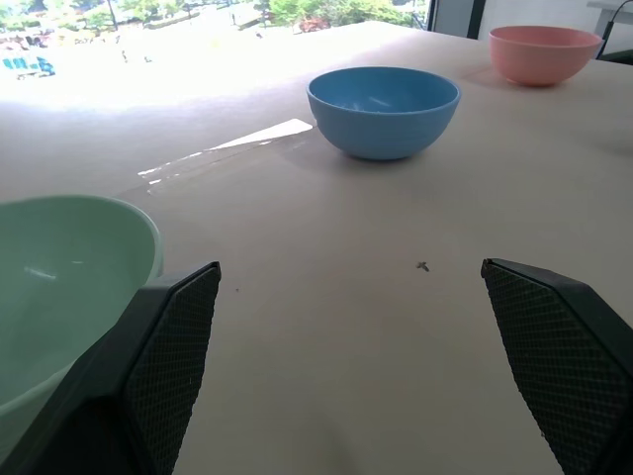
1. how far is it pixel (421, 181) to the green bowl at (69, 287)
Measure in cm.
25.8 cm
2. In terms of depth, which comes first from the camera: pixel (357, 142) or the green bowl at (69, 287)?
the green bowl at (69, 287)
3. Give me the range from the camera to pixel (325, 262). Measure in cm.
24.5 cm
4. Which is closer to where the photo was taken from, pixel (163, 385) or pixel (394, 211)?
pixel (163, 385)
